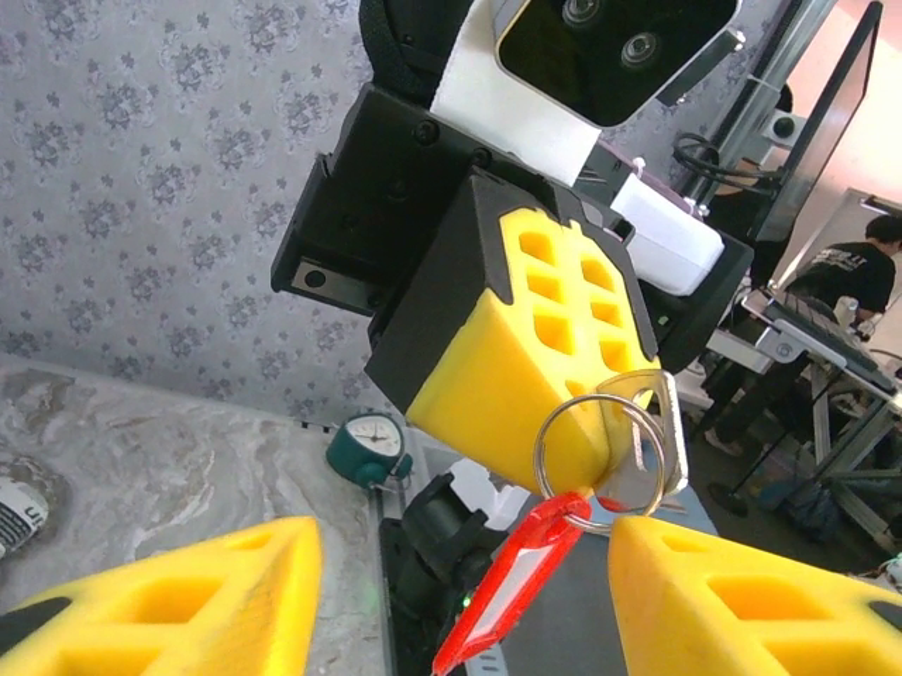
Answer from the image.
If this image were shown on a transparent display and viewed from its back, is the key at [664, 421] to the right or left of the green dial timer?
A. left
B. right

A. left

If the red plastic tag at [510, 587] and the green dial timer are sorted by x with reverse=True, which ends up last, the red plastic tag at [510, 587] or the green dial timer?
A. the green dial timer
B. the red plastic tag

A. the green dial timer

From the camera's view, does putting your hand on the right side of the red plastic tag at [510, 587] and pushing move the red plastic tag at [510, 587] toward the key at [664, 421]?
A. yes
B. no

B. no

